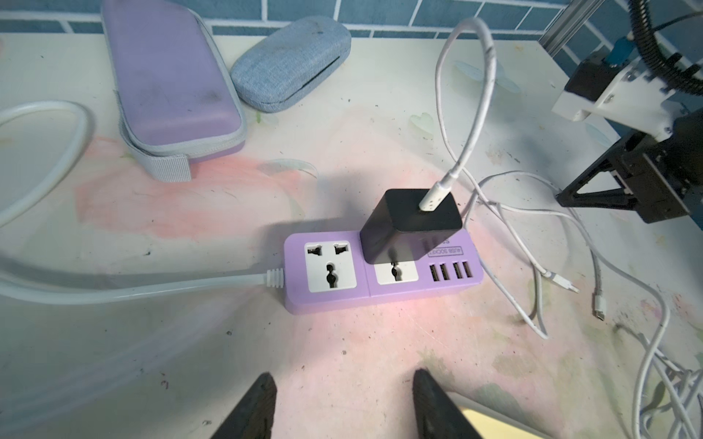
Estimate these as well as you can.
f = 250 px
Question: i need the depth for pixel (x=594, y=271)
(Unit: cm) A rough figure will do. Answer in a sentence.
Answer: Relative to the camera, pixel (x=594, y=271) sits at a depth of 28 centimetres.

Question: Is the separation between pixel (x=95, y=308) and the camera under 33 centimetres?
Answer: yep

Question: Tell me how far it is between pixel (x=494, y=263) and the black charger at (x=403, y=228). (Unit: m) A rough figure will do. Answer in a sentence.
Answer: The straight-line distance between pixel (x=494, y=263) and the black charger at (x=403, y=228) is 0.16 metres.

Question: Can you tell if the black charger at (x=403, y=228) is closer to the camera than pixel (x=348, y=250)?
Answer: yep

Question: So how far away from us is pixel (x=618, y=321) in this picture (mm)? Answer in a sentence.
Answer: Looking through the camera, pixel (x=618, y=321) is about 258 millimetres away.

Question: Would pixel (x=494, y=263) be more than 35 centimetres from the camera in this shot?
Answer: nope

